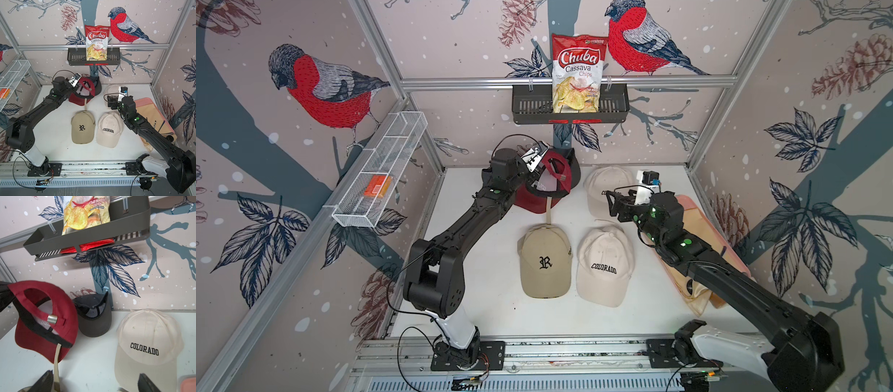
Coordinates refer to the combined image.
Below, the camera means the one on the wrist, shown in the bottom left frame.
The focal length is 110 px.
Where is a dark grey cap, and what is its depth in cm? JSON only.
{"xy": [95, 321], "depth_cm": 49.5}
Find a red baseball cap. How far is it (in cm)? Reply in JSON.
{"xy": [65, 304], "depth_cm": 28.6}
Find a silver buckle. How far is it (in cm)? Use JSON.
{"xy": [52, 319], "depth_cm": 26.8}
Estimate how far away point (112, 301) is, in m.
0.608
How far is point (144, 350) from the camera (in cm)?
32.5
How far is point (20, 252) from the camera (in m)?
0.603
